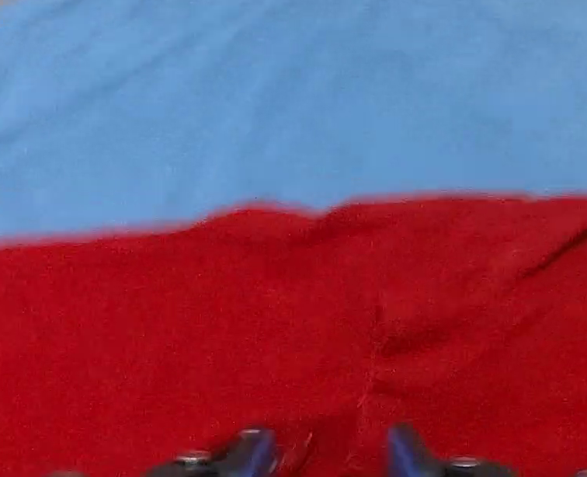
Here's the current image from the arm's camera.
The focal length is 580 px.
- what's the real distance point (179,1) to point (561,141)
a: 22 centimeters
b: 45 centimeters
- b: 45 centimeters
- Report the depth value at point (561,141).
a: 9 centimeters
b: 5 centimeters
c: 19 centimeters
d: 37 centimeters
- d: 37 centimeters
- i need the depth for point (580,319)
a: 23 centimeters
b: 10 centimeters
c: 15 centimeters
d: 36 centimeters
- a: 23 centimeters
